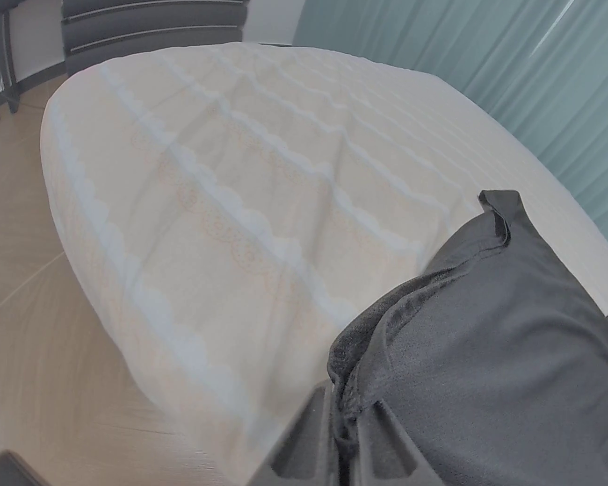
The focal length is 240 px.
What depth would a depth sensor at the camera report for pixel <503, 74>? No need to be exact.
Approximately 93 centimetres.
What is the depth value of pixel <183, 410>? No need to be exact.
Looks like 10 centimetres.
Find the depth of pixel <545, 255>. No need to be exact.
The camera is 24 centimetres from pixel <545, 255>.
